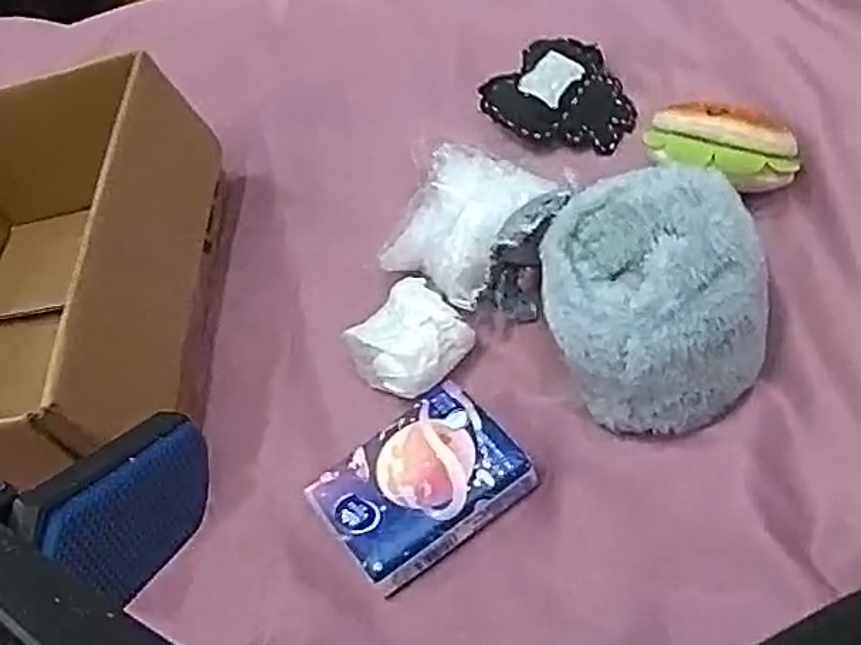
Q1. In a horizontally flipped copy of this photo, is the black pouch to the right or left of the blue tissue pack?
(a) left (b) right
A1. a

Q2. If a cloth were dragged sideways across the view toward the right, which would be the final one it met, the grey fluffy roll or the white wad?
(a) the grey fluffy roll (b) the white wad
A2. a

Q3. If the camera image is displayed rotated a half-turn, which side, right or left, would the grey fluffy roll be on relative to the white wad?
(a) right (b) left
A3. b

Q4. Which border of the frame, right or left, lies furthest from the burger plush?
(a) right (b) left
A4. b

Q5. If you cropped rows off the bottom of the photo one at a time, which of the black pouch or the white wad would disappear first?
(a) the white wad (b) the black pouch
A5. a

